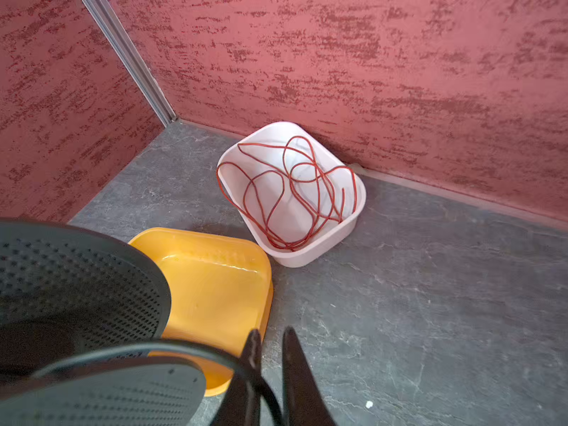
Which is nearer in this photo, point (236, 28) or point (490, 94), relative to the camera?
point (490, 94)

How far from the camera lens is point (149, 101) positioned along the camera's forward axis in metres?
0.641

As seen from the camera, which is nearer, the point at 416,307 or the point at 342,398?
the point at 342,398

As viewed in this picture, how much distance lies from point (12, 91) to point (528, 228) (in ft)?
2.868

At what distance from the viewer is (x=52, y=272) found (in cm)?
10.3

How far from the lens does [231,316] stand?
0.332 meters

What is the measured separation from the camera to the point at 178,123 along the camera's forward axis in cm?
64.2

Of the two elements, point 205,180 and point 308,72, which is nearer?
point 308,72

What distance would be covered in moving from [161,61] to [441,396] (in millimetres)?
729

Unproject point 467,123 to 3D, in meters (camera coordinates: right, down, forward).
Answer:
(0.221, -0.103, 0.304)

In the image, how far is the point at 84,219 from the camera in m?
0.510

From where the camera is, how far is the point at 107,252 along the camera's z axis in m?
0.117

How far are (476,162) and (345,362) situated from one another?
0.297 metres

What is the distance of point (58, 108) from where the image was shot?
0.486 meters

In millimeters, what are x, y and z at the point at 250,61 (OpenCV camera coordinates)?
(-59, -243, 400)

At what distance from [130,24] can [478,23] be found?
622mm

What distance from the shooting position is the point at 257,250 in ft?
1.016

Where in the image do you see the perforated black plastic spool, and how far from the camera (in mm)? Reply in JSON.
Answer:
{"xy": [42, 276], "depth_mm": 102}
